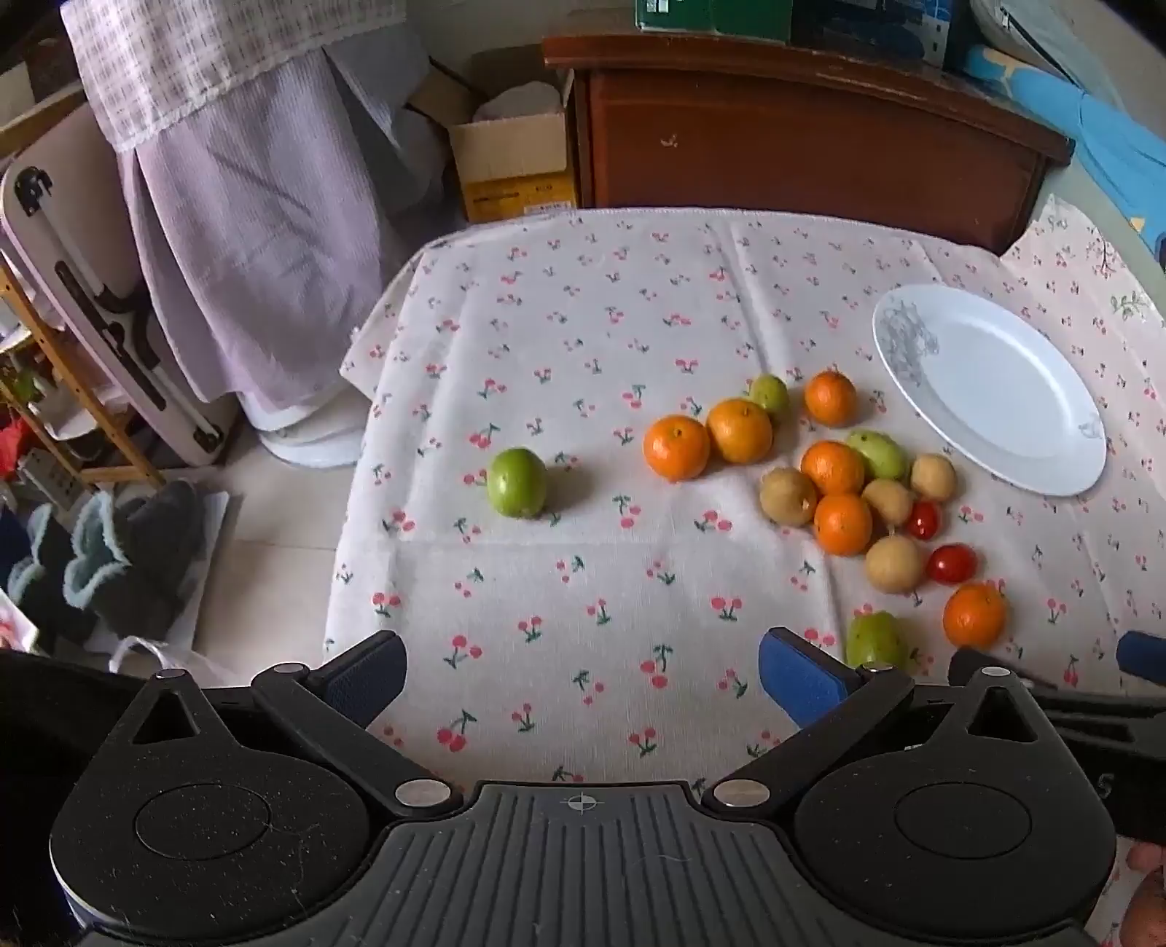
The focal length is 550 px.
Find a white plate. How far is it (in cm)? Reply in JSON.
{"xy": [981, 376], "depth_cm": 30.6}
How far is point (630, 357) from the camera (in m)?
0.328
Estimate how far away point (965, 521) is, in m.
0.249
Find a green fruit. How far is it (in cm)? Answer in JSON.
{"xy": [516, 478], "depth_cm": 24.9}
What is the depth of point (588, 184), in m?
0.421
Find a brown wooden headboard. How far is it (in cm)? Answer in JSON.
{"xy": [682, 119], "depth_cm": 35.6}
